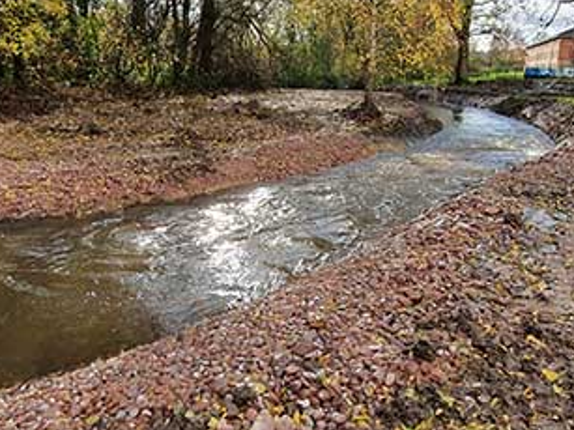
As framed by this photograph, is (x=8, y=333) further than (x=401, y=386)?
Yes

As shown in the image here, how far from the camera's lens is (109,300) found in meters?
4.84

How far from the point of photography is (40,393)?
320 centimetres

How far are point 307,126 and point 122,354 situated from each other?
10.2m

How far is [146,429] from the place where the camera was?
103 inches

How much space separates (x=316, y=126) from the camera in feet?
43.6

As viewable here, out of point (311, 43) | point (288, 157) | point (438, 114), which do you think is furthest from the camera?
point (311, 43)

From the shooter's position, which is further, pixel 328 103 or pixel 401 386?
pixel 328 103

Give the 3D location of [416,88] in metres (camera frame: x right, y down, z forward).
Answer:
(7.42, -7.23, 28.69)

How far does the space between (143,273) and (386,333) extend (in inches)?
116

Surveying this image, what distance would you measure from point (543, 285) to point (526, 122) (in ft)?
47.6

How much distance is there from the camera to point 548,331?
312 centimetres

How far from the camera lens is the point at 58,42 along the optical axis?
670 inches

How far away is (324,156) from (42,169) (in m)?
4.91

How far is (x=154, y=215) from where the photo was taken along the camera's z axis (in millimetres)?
7041

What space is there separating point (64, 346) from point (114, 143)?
7.08 metres

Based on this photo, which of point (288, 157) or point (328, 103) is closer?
point (288, 157)

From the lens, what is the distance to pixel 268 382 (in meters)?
2.83

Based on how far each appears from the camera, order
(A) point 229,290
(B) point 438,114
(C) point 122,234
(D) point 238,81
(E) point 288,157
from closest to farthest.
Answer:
(A) point 229,290
(C) point 122,234
(E) point 288,157
(B) point 438,114
(D) point 238,81

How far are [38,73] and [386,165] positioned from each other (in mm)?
12126

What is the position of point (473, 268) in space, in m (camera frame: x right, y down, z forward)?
(1.49, 0.42, 4.03)

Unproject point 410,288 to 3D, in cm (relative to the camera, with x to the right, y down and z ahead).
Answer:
(90, 53, 370)

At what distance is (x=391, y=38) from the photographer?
1347 cm
